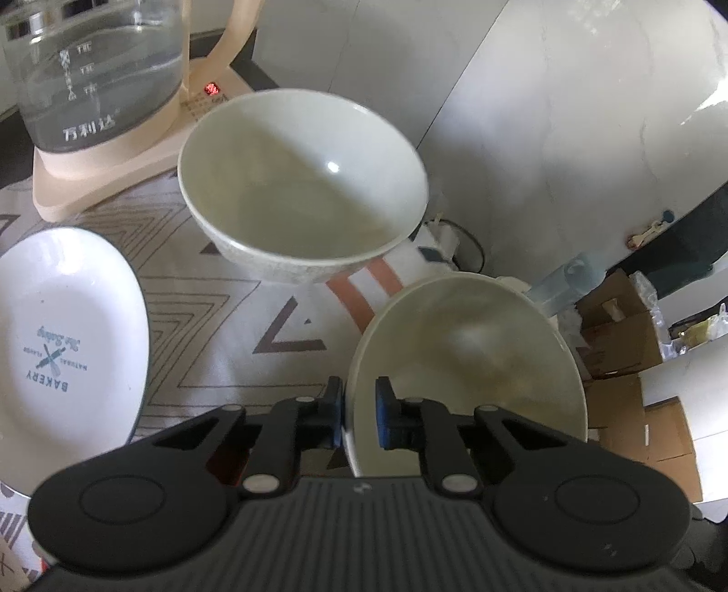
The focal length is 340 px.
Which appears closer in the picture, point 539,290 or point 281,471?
point 281,471

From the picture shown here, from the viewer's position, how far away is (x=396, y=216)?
0.198 metres

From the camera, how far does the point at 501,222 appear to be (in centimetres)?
79.6

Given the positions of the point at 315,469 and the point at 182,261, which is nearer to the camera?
the point at 315,469

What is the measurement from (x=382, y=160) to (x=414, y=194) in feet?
0.141

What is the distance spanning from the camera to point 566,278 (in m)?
0.495

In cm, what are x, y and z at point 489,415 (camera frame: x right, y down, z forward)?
(3.7, 3.2, 8.9)

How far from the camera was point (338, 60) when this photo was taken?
43.9 centimetres

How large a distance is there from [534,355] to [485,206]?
718 mm

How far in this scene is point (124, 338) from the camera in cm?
16.2

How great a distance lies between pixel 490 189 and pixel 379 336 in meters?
0.758

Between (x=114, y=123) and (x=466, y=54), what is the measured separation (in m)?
0.727

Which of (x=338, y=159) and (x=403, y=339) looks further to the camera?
(x=338, y=159)

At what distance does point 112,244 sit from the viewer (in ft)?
0.537

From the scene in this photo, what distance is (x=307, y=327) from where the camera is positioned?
210 mm

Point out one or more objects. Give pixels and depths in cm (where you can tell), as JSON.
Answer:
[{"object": "bench", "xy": [237, 319], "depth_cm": 19.9}, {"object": "white bakery plate", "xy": [68, 333]}, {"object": "glass kettle", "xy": [91, 68]}]

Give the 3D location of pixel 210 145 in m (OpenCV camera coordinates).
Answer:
(-0.092, -0.097, 0.177)

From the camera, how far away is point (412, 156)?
20.5 cm
